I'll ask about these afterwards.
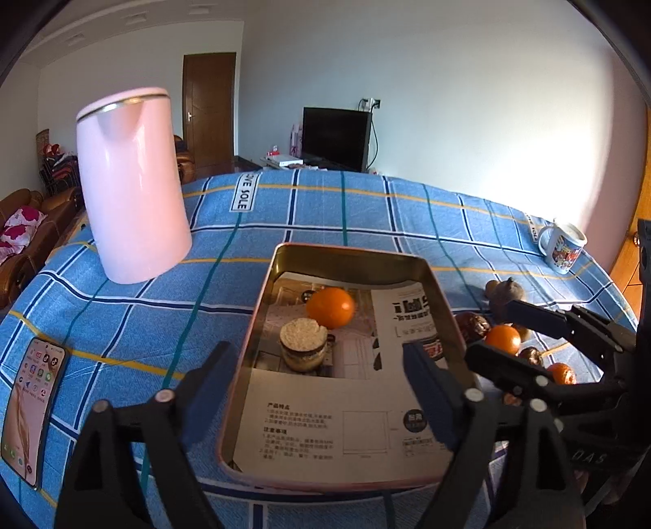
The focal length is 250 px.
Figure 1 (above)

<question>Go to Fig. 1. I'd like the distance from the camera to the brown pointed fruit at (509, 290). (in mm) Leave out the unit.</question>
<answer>211</answer>
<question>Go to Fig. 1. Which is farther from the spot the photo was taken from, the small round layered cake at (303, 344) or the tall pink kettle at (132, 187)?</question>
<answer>tall pink kettle</answer>
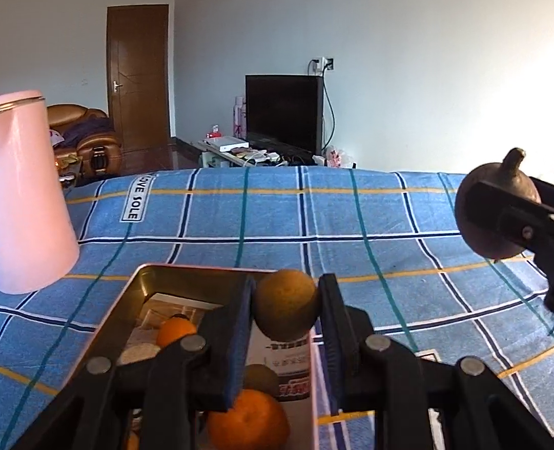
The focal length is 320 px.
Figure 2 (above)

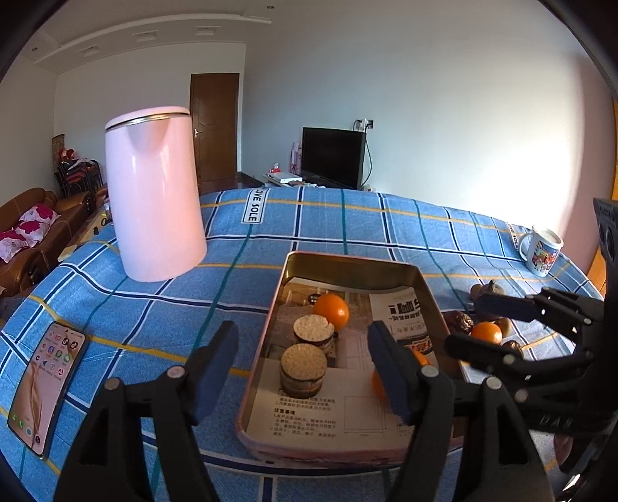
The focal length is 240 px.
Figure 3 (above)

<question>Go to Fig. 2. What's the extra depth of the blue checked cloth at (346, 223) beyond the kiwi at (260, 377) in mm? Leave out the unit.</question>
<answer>217</answer>
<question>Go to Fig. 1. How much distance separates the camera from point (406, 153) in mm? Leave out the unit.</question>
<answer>1373</answer>
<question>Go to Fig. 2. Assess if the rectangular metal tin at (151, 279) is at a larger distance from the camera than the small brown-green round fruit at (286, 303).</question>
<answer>yep</answer>
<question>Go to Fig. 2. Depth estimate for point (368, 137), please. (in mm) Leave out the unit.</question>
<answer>1543</answer>
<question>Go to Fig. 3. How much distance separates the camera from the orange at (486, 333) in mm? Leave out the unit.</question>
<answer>180</answer>
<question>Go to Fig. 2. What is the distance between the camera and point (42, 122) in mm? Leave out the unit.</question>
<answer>261</answer>
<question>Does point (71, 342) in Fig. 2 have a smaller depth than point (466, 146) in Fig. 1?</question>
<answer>yep</answer>
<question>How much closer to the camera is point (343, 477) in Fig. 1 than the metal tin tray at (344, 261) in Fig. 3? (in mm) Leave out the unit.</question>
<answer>142</answer>
